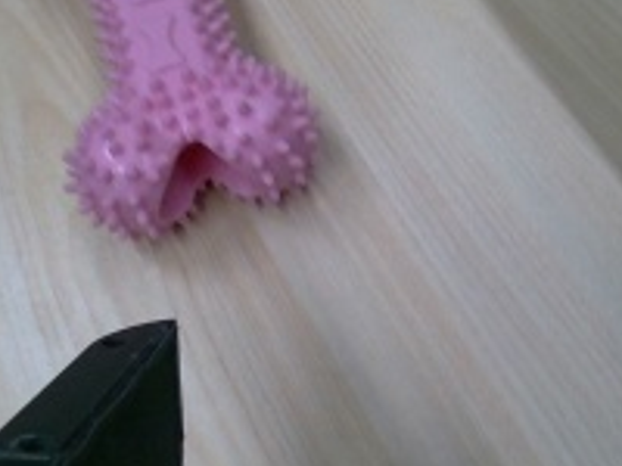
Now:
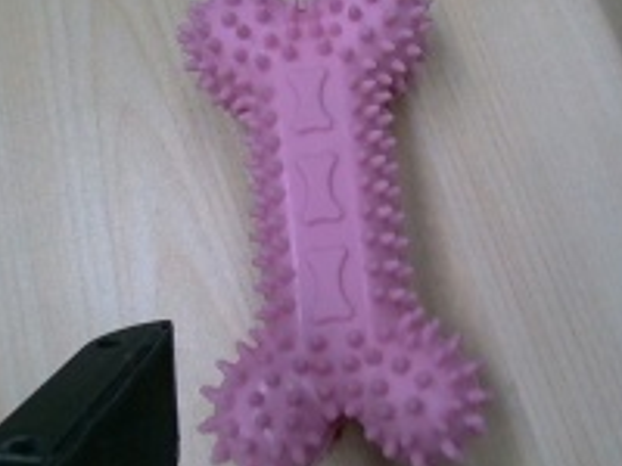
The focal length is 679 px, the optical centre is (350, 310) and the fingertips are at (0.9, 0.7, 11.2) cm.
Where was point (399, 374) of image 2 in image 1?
[228, 90]
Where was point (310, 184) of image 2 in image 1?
out of view
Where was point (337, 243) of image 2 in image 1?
[164, 13]
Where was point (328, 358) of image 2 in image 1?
[167, 94]
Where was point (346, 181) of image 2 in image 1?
out of view
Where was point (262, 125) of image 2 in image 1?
out of view
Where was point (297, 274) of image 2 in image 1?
[133, 42]
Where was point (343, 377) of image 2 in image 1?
[182, 106]
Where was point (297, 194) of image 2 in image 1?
out of view
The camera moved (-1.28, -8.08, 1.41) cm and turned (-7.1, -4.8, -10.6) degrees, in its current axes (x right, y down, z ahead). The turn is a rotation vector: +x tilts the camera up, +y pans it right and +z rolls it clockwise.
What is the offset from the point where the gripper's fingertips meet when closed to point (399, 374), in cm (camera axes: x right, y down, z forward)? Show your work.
In image 1: (228, 90)
Lens distortion: small
Corrected for the turn = (228, 90) rotated by (7.1, 4.8, 10.6) degrees = (333, -19)
Shift in y = -19 - 374 = -393 px
Pixels from centre = -19 - 310 = -329 px
Depth = (focal length * move down - pixels from centre * move ahead) / shift = (679 * (-8.08) - (-329) * 1.41) / (-393) = (-5486.32 - (-463.89)) / (-393) = -5022.43 / (-393) = 12.8 cm
Right of the camera = (x - centre x) * depth / focal length = (399 - 350) * 12.8 / 679 = 0.9 cm
Down from the camera = (y - centre y) * depth / focal length = (374 - 310) * 12.8 / 679 = 1.2 cm
Offset = (right, down, depth) - fingertips = (0.9, 1.2, 12.8) - (0.9, 0.7, 11.2) = (0.0, 0.5, 1.6) cm
Between the fingers? maybe
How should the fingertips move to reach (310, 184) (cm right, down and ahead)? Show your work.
In image 1: out of view, so can't triangulate
Estimated depth: about 13.9 cm
Right of the camera = (x - centre x) * depth / focal length = (310 - 350) * 13.9 / 679 = -0.8 cm
Down from the camera = (y - centre y) * depth / focal length = (184 - 310) * 13.9 / 679 = -2.6 cm
Offset = (right, down, depth) - fingertips = (-0.8, -2.6, 13.9) - (0.9, 0.7, 11.2) = (-1.7, -3.3, 2.7) cm
Between the fingers? no
